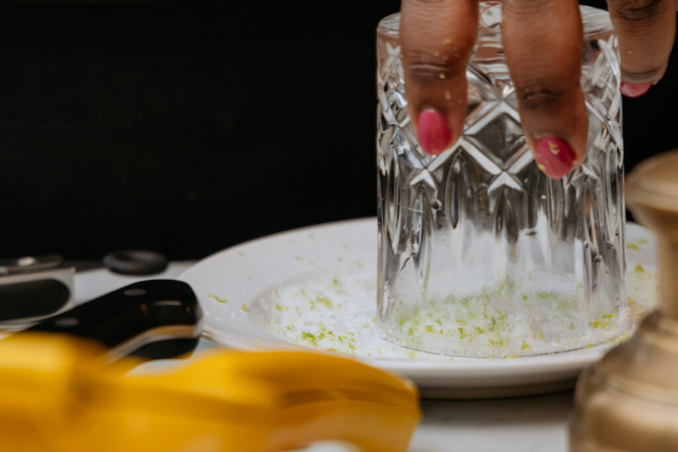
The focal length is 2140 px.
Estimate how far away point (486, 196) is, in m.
0.629
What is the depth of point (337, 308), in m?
0.654
